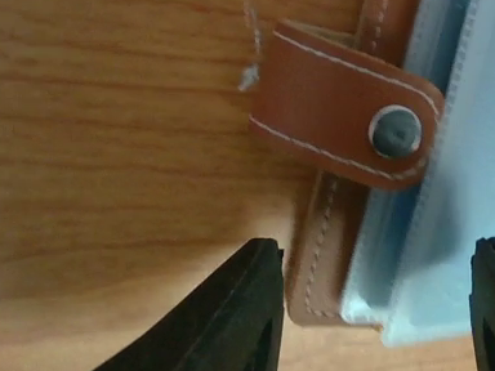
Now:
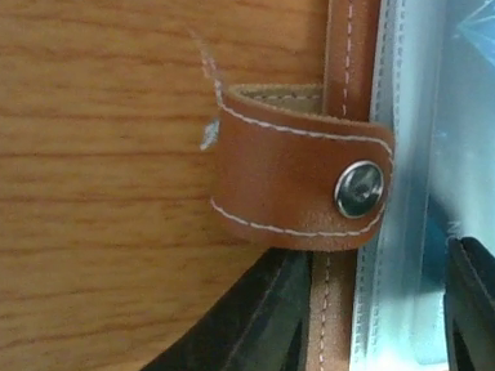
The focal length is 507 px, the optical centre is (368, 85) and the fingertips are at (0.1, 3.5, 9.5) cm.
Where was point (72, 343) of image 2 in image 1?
[122, 252]
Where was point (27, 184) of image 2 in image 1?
[92, 110]
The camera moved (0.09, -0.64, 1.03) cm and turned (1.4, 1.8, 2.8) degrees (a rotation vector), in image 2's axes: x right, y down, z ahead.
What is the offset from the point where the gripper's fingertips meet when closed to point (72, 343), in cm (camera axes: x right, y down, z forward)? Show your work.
Match in image 1: (122, 252)
Lens distortion: small
With the camera's turn undone = (122, 252) rotated by (-1.4, -1.8, -2.8) degrees = (109, 281)
Shift in y = 281 - 343 = -62 px
Pixels from centre = 281 - 85 = 196 px
Depth = (focal length · move down - pixels from centre · move ahead) / shift = (507 · (-0.64) - 196 · 1.03) / (-62) = (-324.48 - 201.88) / (-62) = -526.36 / (-62) = 8.5 cm
Right of the camera = (x - centre x) · depth / focal length = (72 - 368) · 8.5 / 507 = -5.0 cm
Down from the camera = (y - centre y) · depth / focal length = (343 - 85) · 8.5 / 507 = 4.3 cm
From the fingertips = (right, down, depth) - fingertips = (-5.0, 4.3, 8.5) - (0.1, 3.5, 9.5) = (-5.1, 0.8, -1.0) cm
Would the fingertips close on that exact spot? no
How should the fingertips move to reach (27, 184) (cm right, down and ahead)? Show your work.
Match in image 1: (92, 110)
Lens distortion: small
With the camera's turn undone = (92, 110) rotated by (-1.4, -1.8, -2.8) degrees = (72, 137)
Shift in y = 137 - 184 = -47 px
Pixels from centre = 137 - 85 = 52 px
Depth = (focal length · move down - pixels from centre · move ahead) / shift = (507 · (-0.64) - 52 · 1.03) / (-47) = (-324.48 - 53.56) / (-47) = -378.04 / (-47) = 8.0 cm
Right of the camera = (x - centre x) · depth / focal length = (27 - 368) · 8.0 / 507 = -5.4 cm
Down from the camera = (y - centre y) · depth / focal length = (184 - 85) · 8.0 / 507 = 1.6 cm
From the fingertips = (right, down, depth) - fingertips = (-5.4, 1.6, 8.0) - (0.1, 3.5, 9.5) = (-5.5, -1.9, -1.5) cm
Would the fingertips close on that exact spot? no
